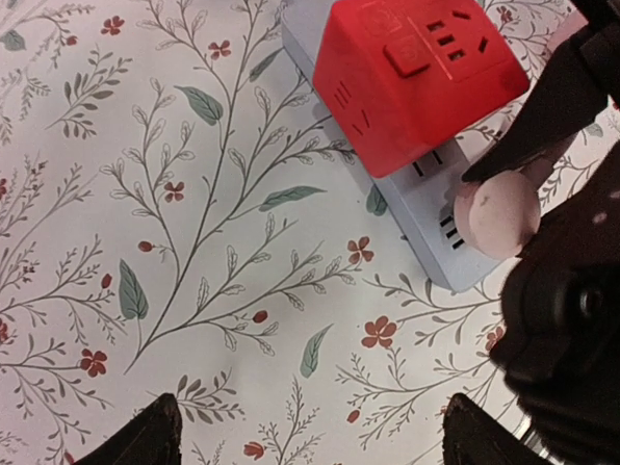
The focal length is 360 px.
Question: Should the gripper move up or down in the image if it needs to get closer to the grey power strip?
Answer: Up.

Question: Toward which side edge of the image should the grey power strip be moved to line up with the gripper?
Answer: Left.

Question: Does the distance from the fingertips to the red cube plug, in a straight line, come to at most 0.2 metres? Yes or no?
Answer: Yes.

